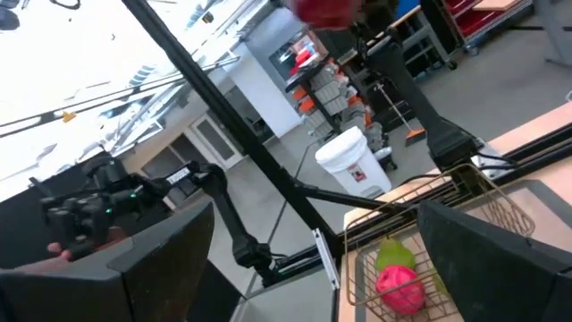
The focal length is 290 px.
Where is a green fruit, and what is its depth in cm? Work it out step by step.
Position in the image: (394, 255)
Edges: (377, 255), (411, 252)
Size in the image = sqrt((411 - 377)^2 + (255 - 252)^2) = 34 px
True size ≈ 6.4 cm
Depth = focal length * true size / size in the image = 290 * 6.4 / 34 = 54.6 cm
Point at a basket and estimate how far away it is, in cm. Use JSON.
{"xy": [492, 207], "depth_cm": 57.7}
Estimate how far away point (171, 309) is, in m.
0.076
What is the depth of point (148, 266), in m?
0.066
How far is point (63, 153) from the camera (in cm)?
395.3
